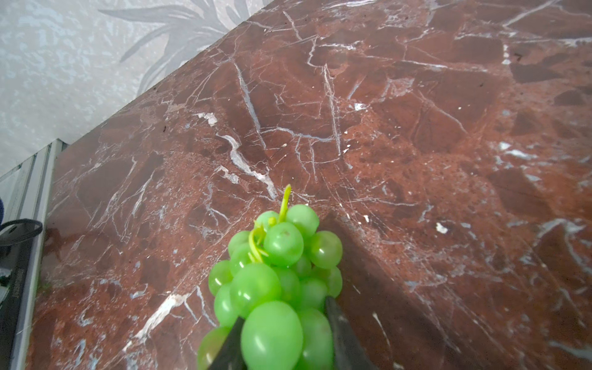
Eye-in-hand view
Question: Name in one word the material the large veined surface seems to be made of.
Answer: Marble

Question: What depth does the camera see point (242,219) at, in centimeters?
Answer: 17.3

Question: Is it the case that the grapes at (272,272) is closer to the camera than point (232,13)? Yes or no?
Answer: yes

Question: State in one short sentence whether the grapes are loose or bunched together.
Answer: The grapes are bunched together.

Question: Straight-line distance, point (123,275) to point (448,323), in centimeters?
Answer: 23.6

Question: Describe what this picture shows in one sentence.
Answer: A bunch of green grapes sits at the gripper's dark fingers over a reddish-brown surface with white veins, with a pale leaf-patterned area in the upper left corner.

